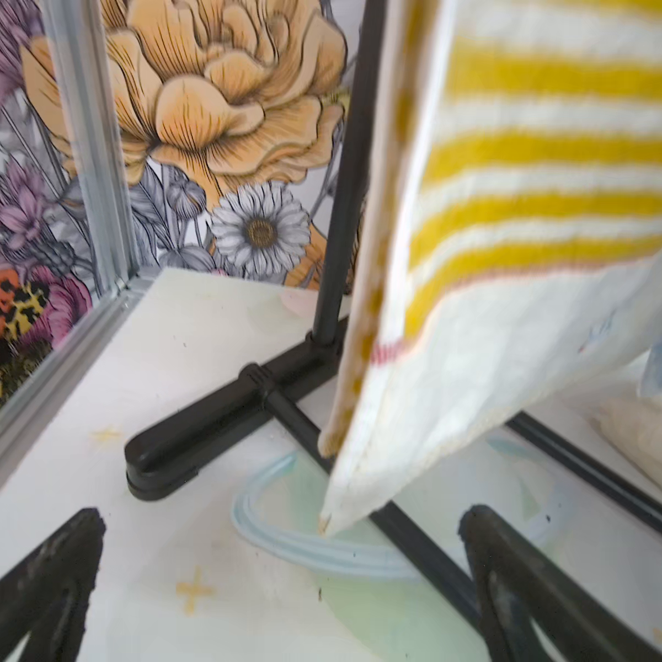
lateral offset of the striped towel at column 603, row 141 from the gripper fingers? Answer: About 0.094m right.
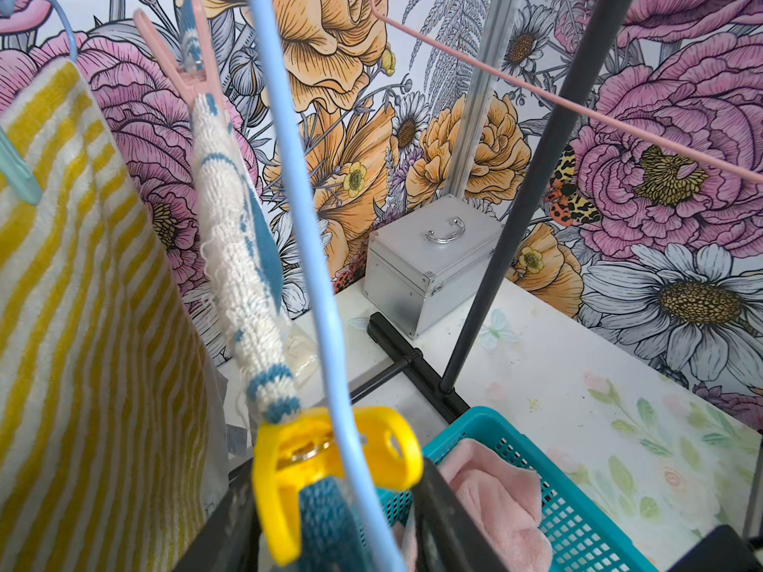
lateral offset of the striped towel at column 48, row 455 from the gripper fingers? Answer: About 0.109m left.
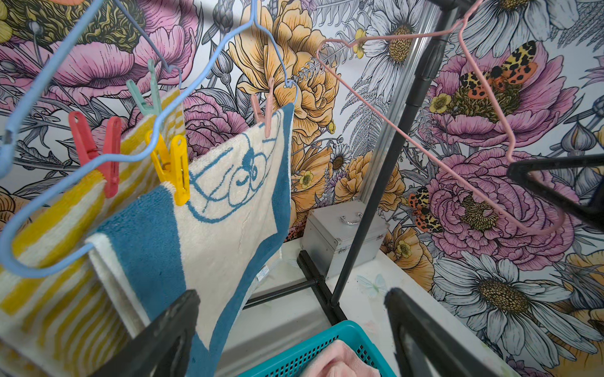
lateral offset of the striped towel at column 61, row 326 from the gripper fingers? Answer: About 0.134m left.
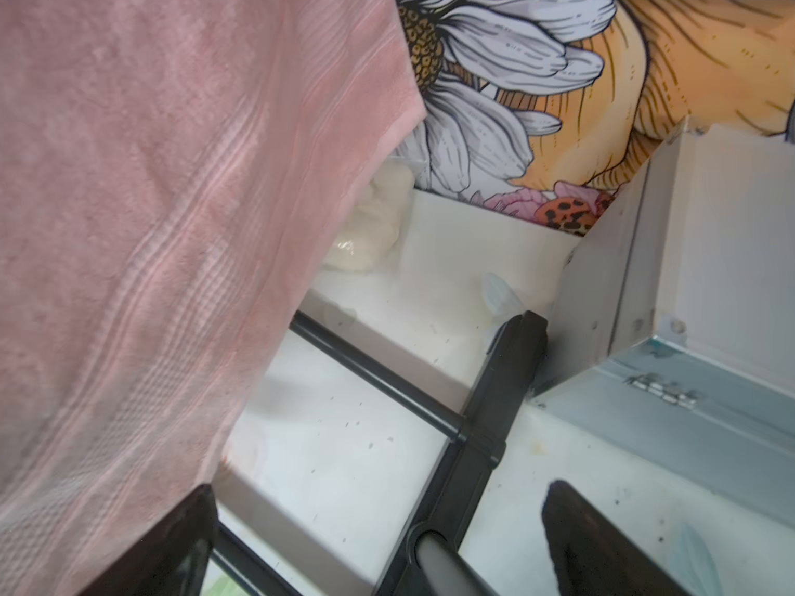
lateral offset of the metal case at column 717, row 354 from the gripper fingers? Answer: About 0.160m right.
